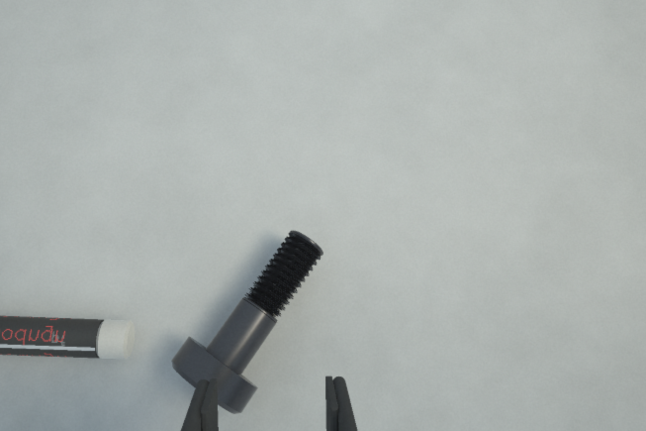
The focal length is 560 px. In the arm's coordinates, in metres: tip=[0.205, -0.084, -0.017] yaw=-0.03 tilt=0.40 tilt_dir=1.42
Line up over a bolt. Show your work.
Bolt: pixel (248, 325)
Where the gripper would land: (268, 390)
Offset right in the image ≈ -0.007 m
Offset up in the image ≈ 0.022 m
Image right, in the arm's axes = (cos(yaw), sin(yaw)) = (cos(-0.03), sin(-0.03)) = (1.000, -0.030)
Image up, in the arm's axes = (-sin(yaw), cos(yaw)) = (0.030, 1.000)
Move = offset right × image right + offset up × image up = -0.007 × (1.000, -0.030) + 0.022 × (0.030, 1.000) = (-0.006, 0.022) m
Goal = tip + move = (0.205, -0.084) + (-0.006, 0.022) = (0.199, -0.062) m
Length of the move = √((-0.006)² + 0.022²) = 0.023 m
Lined up before moving (within 0.02 m)? 0.023 ≥ 0.02, so no
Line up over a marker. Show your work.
Marker: pixel (33, 336)
Where the gripper would land: (268, 390)
Offset right in the image ≈ -0.084 m
Offset up in the image ≈ 0.021 m
Image right, in the arm's axes = (cos(yaw), sin(yaw)) = (cos(-0.03), sin(-0.03)) = (1.000, -0.030)
Image up, in the arm's axes = (-sin(yaw), cos(yaw)) = (0.030, 1.000)
Move = offset right × image right + offset up × image up = -0.084 × (1.000, -0.030) + 0.021 × (0.030, 1.000) = (-0.083, 0.024) m
Goal = tip + move = (0.205, -0.084) + (-0.083, 0.024) = (0.122, -0.060) m
Length of the move = √((-0.083)² + 0.024²) = 0.086 m
Lined up before moving (within 0.02 m)? 0.086 ≥ 0.02, so no
